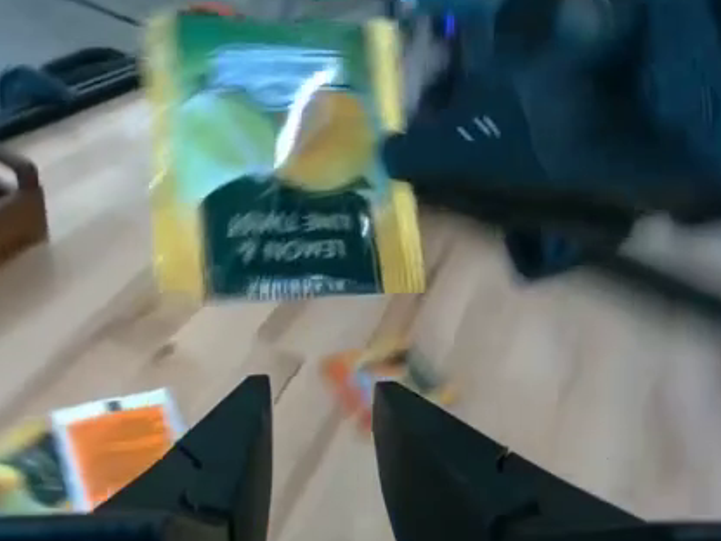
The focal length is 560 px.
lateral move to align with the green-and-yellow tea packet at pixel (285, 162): Left: 0.9 cm
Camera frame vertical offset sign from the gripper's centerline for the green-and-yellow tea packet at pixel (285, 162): Up
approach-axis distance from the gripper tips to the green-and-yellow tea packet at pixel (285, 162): 4.7 cm
